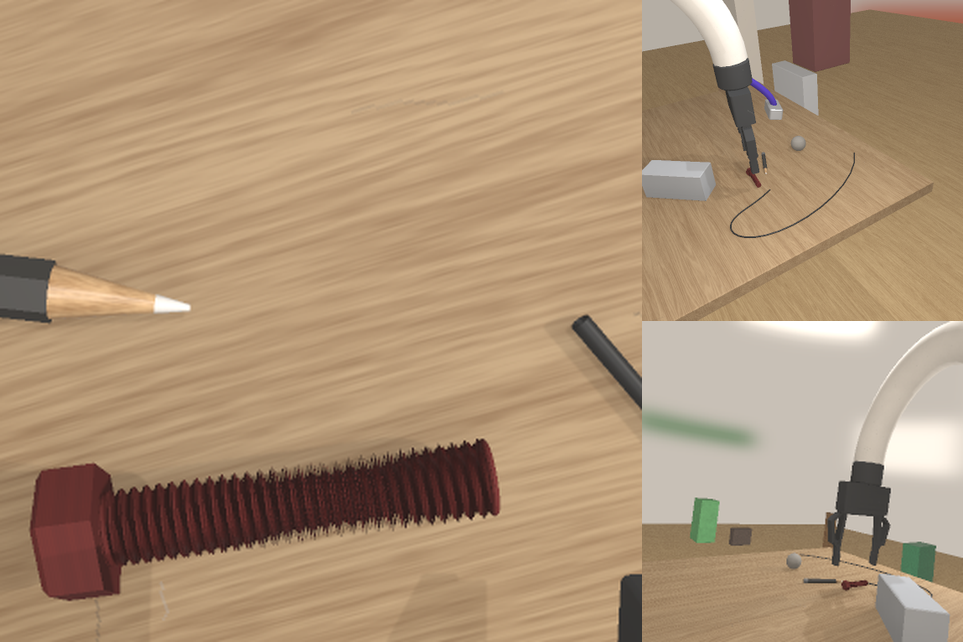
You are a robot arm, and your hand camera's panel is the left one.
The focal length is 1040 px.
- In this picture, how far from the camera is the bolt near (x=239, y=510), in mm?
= 151
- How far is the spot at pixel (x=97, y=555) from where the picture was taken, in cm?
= 14.8
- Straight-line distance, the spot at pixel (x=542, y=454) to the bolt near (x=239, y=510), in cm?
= 5.0
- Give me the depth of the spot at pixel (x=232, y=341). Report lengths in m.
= 0.161
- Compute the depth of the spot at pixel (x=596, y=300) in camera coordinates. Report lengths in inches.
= 6.4
